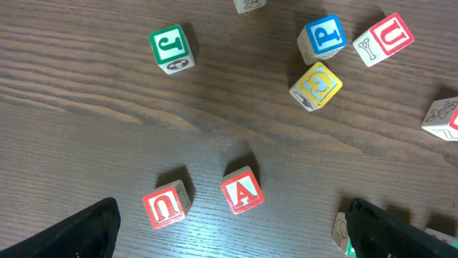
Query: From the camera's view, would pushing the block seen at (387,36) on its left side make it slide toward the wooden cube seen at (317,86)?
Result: no
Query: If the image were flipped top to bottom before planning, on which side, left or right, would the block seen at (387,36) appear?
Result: right
